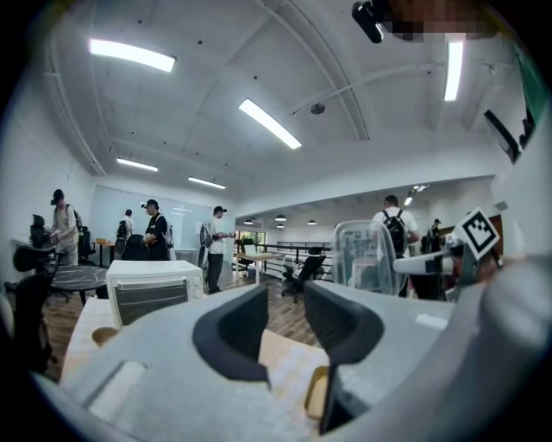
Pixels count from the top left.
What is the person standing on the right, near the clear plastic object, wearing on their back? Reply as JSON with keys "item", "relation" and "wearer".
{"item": "black backpack", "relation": "on the back of", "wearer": "person in a white shirt"}
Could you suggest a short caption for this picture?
Gripper's fisheye view of a busy workspace
What's the range from the camera to the point located at 366,256 in metres?
0.22
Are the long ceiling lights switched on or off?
Switched on
